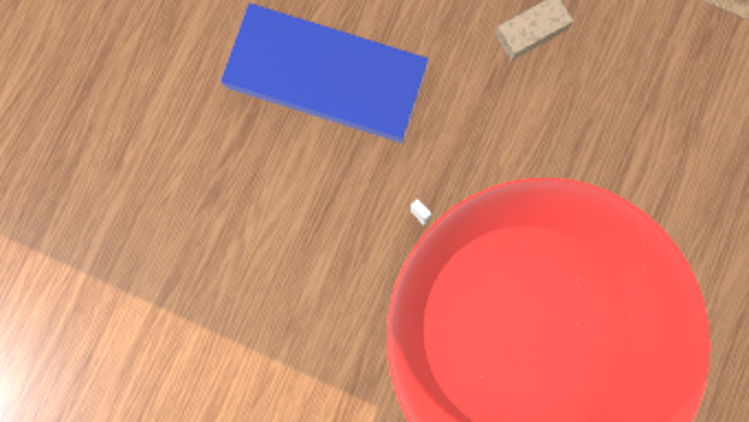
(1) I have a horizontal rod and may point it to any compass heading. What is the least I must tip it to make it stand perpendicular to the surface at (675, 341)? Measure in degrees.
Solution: 14 deg.
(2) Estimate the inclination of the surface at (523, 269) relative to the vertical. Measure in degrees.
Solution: 90 deg.
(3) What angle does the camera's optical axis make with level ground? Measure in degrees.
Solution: 84 deg.
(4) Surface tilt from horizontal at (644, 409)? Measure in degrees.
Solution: 70 deg.
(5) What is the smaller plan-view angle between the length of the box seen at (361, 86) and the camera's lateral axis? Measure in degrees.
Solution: 18 deg.
